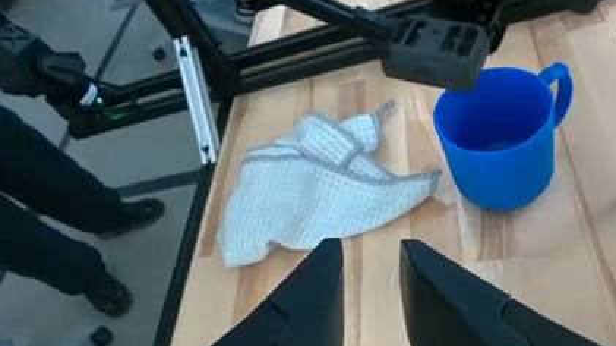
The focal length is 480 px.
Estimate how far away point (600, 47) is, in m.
0.47
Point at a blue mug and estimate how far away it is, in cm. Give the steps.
Pixel: (496, 119)
Opposite edges: (500, 68), (510, 208)
Span in the image = √((510 − 500)² + (208 − 68)²) = 140 px
Real span ≈ 11.2 cm
Distance from the camera = focal length × real span ÷ span in the image = 480 × 11.2 ÷ 140 = 38.4 cm
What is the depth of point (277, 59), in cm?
64.8
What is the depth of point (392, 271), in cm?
40.8
